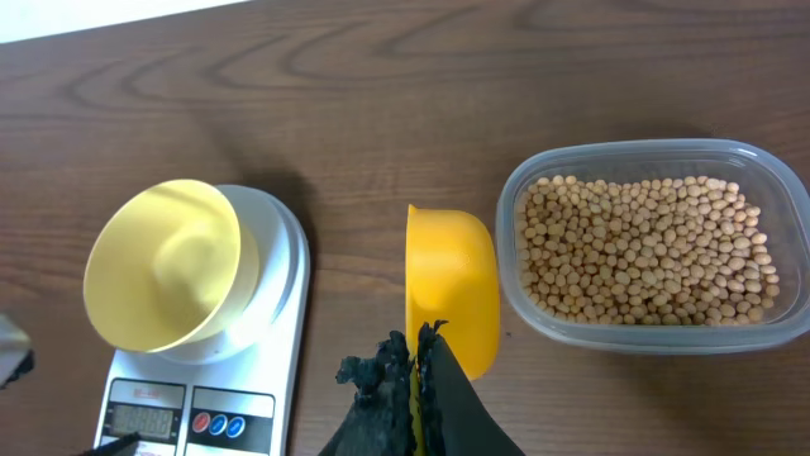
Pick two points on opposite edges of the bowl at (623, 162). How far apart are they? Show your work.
Actual size ≈ 12.4 cm
Edge pixels: (653, 139), (653, 352)
Size in the image = 352 - 139 = 213 px
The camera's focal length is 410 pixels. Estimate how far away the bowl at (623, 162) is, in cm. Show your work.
Distance = focal length * actual size / size in the image = 410 * 12.4 / 213 = 23.9 cm
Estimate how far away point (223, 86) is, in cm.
44.0
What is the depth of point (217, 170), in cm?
39.9
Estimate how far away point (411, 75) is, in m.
0.392
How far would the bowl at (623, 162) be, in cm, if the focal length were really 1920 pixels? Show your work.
Distance = focal length * actual size / size in the image = 1920 * 12.4 / 213 = 111.8 cm
